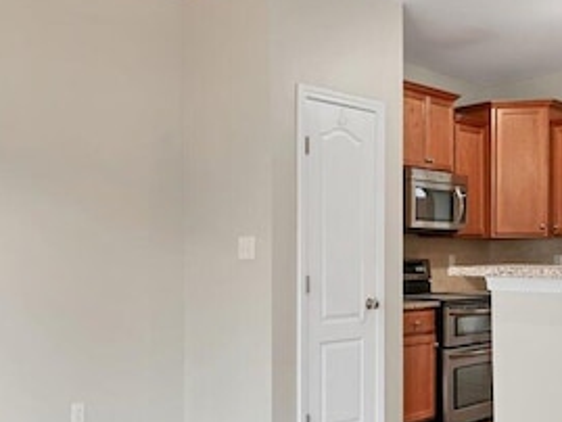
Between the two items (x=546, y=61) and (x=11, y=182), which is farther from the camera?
(x=546, y=61)

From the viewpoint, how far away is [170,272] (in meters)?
3.91

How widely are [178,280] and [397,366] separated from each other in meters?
1.47

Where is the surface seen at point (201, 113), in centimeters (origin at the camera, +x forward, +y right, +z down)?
(395, -49, -57)

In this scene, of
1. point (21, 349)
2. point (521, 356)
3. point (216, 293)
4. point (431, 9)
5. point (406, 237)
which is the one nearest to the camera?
point (521, 356)

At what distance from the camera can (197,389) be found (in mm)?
3863

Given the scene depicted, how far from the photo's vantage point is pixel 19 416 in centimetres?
316

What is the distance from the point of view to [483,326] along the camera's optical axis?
5.25 metres

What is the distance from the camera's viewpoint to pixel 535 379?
2.58m

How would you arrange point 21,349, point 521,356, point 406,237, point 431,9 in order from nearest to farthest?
point 521,356 → point 21,349 → point 431,9 → point 406,237

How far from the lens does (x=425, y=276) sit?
5.51 metres

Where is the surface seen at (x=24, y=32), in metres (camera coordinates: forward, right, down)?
(3.32, -1.34, -0.93)

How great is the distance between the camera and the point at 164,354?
12.6 ft

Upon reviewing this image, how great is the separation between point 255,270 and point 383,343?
3.52 feet

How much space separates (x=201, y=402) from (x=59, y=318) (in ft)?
3.35

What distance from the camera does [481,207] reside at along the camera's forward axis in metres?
5.98

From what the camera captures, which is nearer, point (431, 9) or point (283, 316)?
point (283, 316)

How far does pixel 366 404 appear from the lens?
4.07 metres

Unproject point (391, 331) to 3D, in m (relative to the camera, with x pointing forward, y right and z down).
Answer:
(4.23, 0.66, 0.75)

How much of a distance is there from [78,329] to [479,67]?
4.36 meters

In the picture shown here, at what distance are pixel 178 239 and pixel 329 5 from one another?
1.60 m

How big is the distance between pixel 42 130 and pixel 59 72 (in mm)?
341

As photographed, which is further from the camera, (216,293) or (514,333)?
(216,293)
